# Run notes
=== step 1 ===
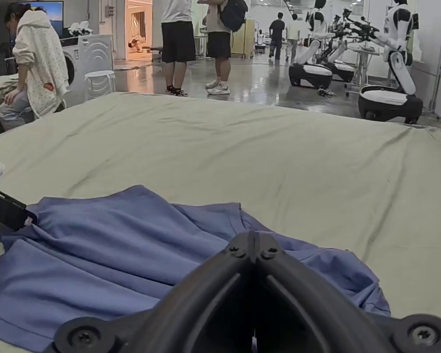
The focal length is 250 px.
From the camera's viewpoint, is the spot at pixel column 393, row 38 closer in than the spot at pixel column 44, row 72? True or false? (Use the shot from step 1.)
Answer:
false
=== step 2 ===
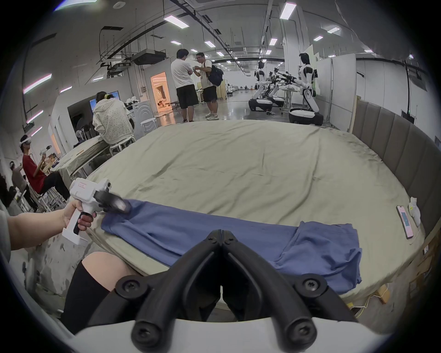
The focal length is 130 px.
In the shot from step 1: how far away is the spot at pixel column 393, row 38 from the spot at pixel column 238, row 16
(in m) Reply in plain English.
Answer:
The direct distance between the spot at pixel column 238, row 16 and the spot at pixel column 393, row 38 works out to 1.84 meters.
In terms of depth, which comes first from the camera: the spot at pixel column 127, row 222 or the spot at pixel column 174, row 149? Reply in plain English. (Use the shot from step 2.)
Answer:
Of the spot at pixel column 174, row 149 and the spot at pixel column 127, row 222, the one nearer the lens is the spot at pixel column 127, row 222.
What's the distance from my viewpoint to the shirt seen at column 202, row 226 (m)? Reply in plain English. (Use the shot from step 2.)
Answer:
Along the camera's viewing axis, the shirt seen at column 202, row 226 is 0.29 meters out.
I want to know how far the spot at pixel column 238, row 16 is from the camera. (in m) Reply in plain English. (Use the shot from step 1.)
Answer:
The spot at pixel column 238, row 16 has a depth from the camera of 2.55 meters.
